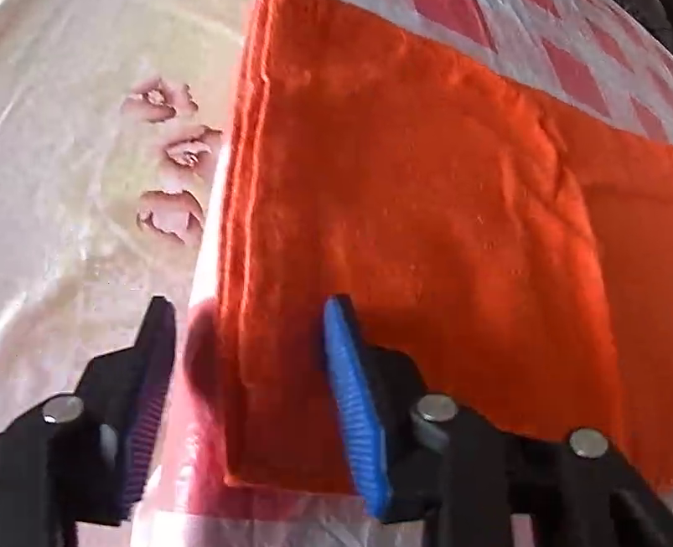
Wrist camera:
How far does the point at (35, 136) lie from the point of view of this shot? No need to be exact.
24 cm
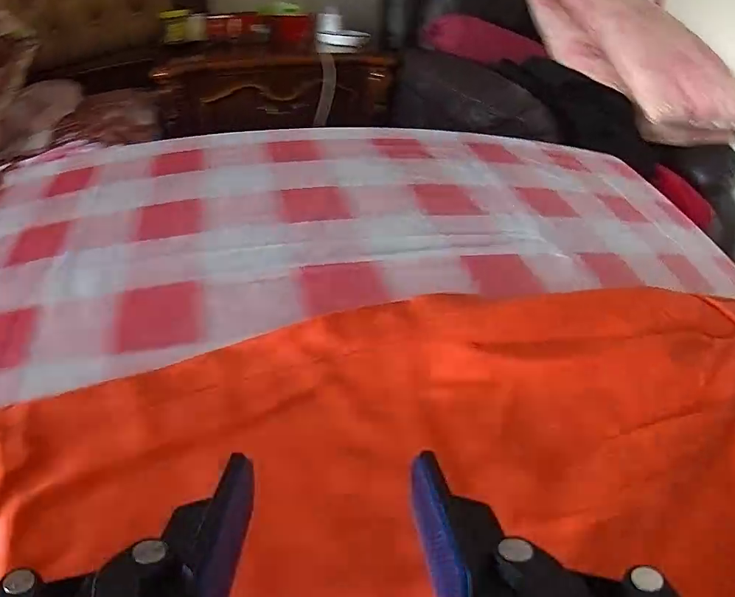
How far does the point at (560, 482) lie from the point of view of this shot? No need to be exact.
18 cm
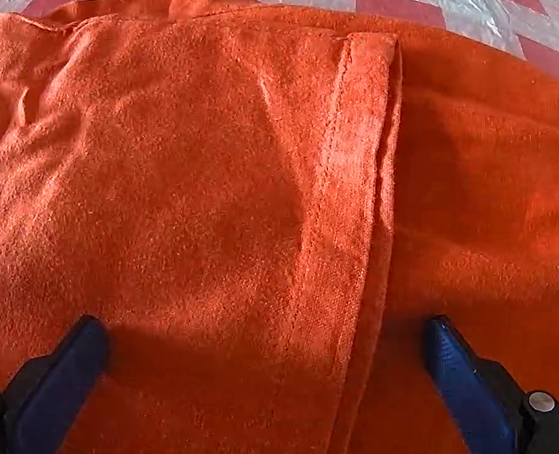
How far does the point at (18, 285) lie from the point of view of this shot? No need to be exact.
10 cm
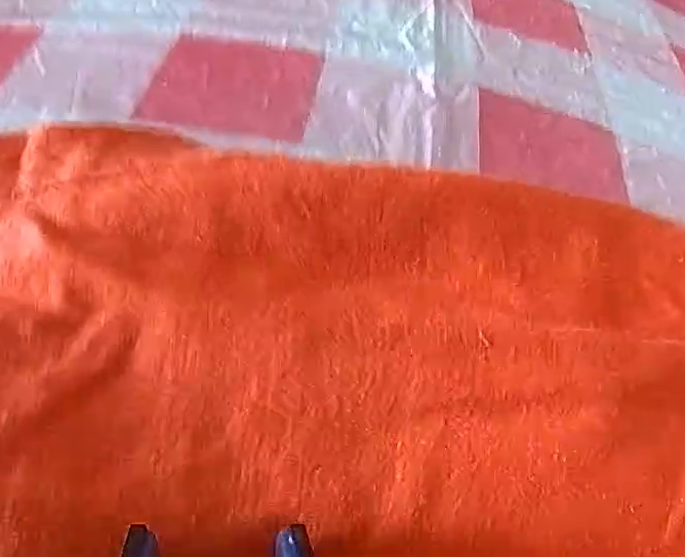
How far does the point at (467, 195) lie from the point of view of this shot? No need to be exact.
16 cm
